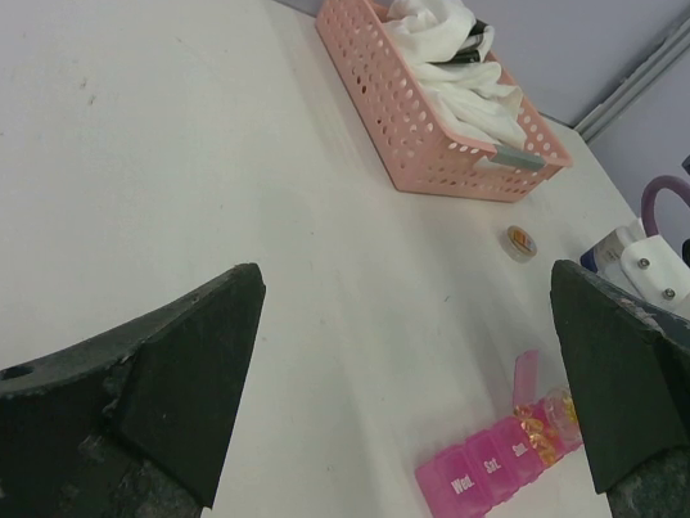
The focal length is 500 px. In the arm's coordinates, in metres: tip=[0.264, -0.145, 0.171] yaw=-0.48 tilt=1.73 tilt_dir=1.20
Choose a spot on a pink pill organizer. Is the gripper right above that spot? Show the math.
Pink pill organizer: at (474, 476)
Where the gripper would land: (217, 471)
Offset right in the image ≈ 0.139 m
Offset up in the image ≈ 0.021 m
Image right, in the arm's axes = (cos(yaw), sin(yaw)) = (cos(-0.48), sin(-0.48)) = (0.887, -0.462)
Image up, in the arm's axes = (-sin(yaw), cos(yaw)) = (0.462, 0.887)
Move = offset right · image right + offset up · image up = 0.139 · (0.887, -0.462) + 0.021 · (0.462, 0.887) = (0.133, -0.046) m
Target = tip + move = (0.264, -0.145) + (0.133, -0.046) = (0.397, -0.191) m
Distance to move = √(0.133² + (-0.046)²) = 0.141 m
Lined up (within 0.02 m)? 0.141 ≥ 0.02, so no
